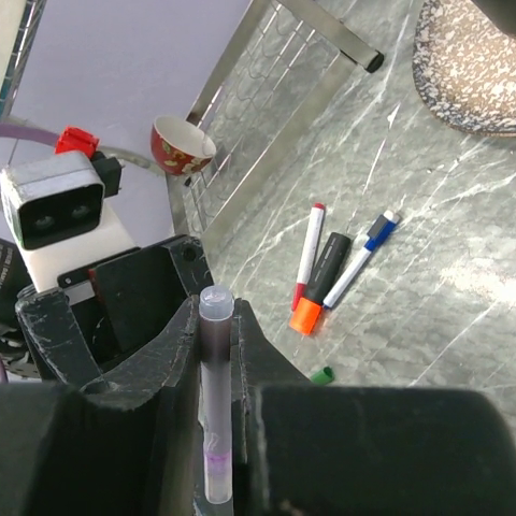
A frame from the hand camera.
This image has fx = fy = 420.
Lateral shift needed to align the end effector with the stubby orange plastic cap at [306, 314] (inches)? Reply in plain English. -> The arm's lateral step to align the jaws with the stubby orange plastic cap at [306, 314] is 3.1 in right.
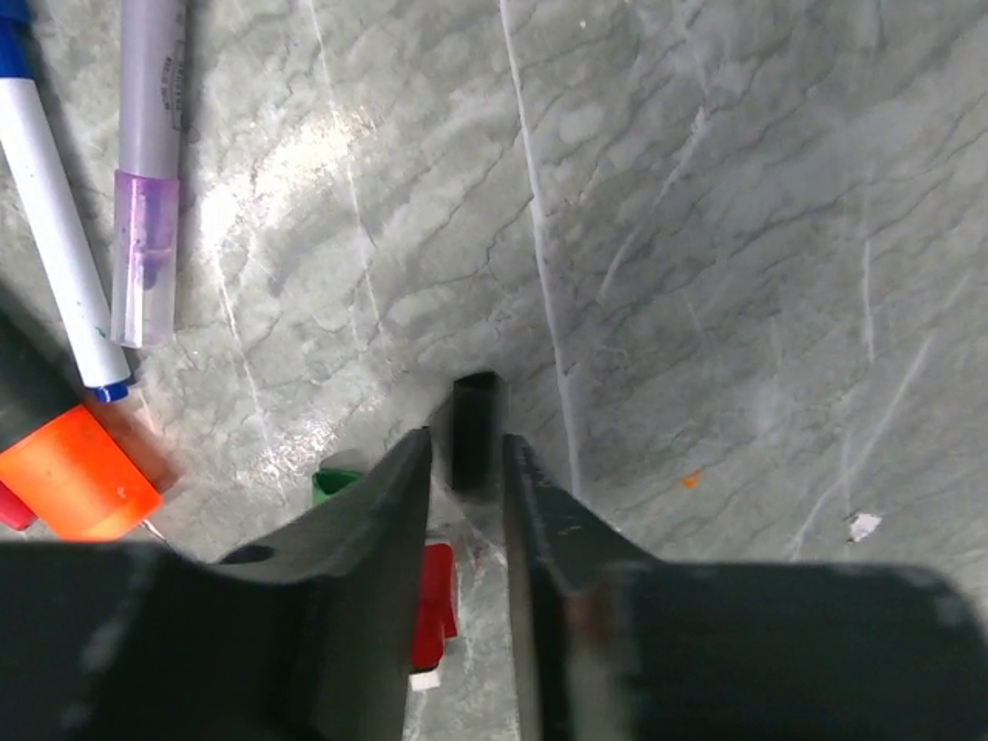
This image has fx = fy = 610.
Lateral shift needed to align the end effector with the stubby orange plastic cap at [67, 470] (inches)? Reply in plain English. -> The arm's lateral step to align the jaws with the stubby orange plastic cap at [67, 470] is 3.8 in left.
